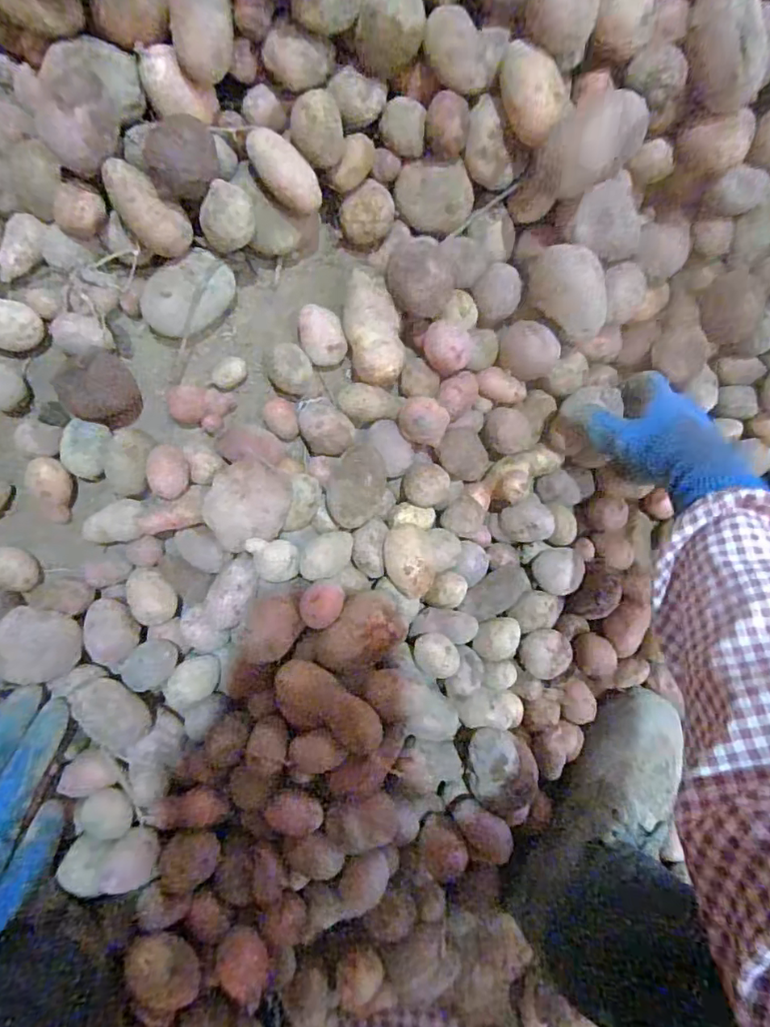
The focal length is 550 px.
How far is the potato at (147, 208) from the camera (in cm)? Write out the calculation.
Edges: (102, 167), (187, 252)
Actual span ≈ 8.4 cm
Span in the image = √((187 − 102)² + (252 − 167)²) = 120 px
Depth = focal length × actual span ÷ span in the image = 550 × 8.4 ÷ 120 = 38.5 cm
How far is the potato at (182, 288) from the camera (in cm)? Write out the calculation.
Edges: (145, 324), (229, 267)
Actual span ≈ 8.1 cm
Span in the image = √((229 − 145)² + (324 − 267)²) = 102 px
Depth = focal length × actual span ÷ span in the image = 550 × 8.1 ÷ 102 = 43.7 cm
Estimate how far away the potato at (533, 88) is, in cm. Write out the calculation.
Edges: (510, 43), (545, 140)
Actual span ≈ 7.3 cm
Span in the image = √((545 − 510)² + (140 − 43)²) = 103 px
Depth = focal length × actual span ÷ span in the image = 550 × 7.3 ÷ 103 = 39.0 cm
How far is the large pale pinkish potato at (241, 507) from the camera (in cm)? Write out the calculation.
Edges: (240, 461), (240, 552)
Actual span ≈ 7.2 cm
Span in the image = 552 − 461 = 91 px
Depth = focal length × actual span ÷ span in the image = 550 × 7.2 ÷ 91 = 43.5 cm
